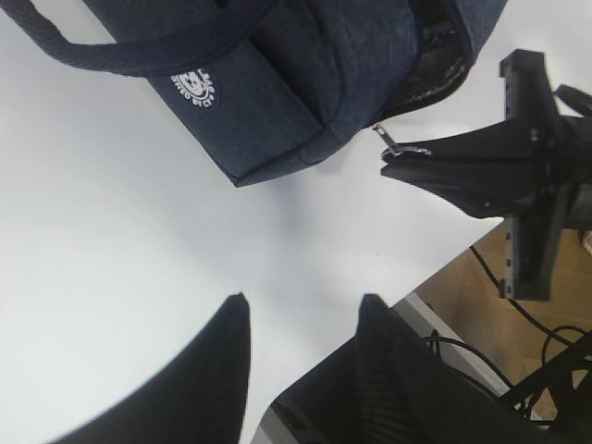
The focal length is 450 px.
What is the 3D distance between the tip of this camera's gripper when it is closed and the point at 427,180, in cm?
12.8

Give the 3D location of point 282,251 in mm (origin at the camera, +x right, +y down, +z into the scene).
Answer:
(-10, 34, 350)

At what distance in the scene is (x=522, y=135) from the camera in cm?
22.0

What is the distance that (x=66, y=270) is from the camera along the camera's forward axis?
11.88 inches

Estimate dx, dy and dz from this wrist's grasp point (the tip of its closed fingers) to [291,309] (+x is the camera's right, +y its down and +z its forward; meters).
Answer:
(-0.006, 0.045, 0.236)

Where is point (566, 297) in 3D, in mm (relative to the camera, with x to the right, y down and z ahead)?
(747, 249, 1269)

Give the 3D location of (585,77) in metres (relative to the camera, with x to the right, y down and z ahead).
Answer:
(0.276, -0.124, 0.438)

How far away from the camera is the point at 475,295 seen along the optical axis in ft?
3.622

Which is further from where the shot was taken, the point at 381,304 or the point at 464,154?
the point at 464,154

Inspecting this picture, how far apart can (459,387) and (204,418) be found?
4.2 cm

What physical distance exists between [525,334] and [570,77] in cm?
92.3

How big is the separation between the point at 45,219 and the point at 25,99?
7.6 cm

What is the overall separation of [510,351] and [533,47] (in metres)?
0.958

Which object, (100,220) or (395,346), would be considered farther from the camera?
(100,220)

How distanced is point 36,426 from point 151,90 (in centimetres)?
23.6

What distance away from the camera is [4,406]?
0.969 feet

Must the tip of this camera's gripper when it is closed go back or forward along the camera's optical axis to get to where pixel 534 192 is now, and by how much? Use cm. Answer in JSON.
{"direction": "forward", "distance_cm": 9.4}

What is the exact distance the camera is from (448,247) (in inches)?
15.82

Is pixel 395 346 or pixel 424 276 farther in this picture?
pixel 424 276

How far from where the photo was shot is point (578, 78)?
435 mm

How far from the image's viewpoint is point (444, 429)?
6.4 cm

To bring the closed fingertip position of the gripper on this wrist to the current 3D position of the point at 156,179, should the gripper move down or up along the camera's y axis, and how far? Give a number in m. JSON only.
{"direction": "up", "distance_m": 0.054}

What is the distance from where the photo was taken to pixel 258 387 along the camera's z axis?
1.154ft

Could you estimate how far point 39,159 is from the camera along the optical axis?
0.958ft

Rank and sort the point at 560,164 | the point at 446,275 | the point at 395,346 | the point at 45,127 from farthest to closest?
the point at 446,275 > the point at 45,127 > the point at 560,164 > the point at 395,346

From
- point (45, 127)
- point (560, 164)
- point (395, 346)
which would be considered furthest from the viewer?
point (45, 127)

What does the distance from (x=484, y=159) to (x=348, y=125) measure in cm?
7.9
